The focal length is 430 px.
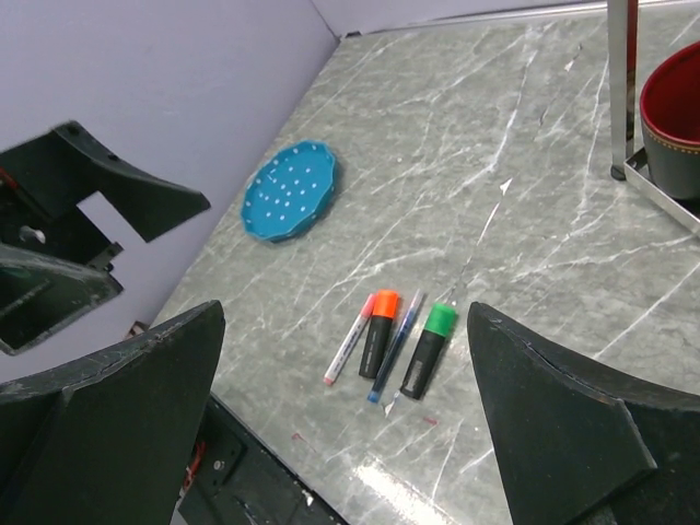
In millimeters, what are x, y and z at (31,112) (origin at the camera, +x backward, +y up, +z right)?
(-605, 211, -465)

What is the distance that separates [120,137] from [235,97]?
0.732 ft

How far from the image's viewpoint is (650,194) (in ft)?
1.34

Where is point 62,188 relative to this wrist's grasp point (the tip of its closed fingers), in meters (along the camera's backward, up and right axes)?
(-0.143, 0.068, -0.197)

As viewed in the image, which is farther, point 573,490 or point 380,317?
point 380,317

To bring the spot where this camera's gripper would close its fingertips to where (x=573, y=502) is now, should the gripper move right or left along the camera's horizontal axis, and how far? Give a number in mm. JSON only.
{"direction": "right", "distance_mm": 44}

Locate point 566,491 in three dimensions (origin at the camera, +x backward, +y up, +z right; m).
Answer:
(-0.077, -0.042, 0.038)

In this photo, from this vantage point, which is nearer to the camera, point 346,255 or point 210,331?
point 210,331

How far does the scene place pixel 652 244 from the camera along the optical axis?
16.13 inches

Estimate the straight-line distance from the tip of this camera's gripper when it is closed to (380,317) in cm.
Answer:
36.5

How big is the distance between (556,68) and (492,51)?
0.384 ft

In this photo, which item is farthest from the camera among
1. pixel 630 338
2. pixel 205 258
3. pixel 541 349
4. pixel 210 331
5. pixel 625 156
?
pixel 205 258

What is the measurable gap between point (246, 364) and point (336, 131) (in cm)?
42.2

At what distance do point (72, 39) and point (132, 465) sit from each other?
2.418ft

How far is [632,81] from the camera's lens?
355 mm

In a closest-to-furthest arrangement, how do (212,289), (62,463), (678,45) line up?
(62,463) → (678,45) → (212,289)

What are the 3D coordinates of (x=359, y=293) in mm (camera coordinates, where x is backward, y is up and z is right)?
(-565, -44, 2)

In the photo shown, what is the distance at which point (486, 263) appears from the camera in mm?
491

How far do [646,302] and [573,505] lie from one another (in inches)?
15.21

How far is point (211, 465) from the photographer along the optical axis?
545 millimetres

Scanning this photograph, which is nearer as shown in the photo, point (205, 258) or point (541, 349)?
point (541, 349)

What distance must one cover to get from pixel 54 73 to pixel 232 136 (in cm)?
29.2

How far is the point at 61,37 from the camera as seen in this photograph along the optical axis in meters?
0.61

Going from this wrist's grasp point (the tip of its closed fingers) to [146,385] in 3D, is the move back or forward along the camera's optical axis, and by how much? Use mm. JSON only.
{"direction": "back", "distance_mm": 52}

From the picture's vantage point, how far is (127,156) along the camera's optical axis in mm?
705

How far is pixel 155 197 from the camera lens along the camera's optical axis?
0.30 metres

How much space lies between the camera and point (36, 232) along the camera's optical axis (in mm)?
282
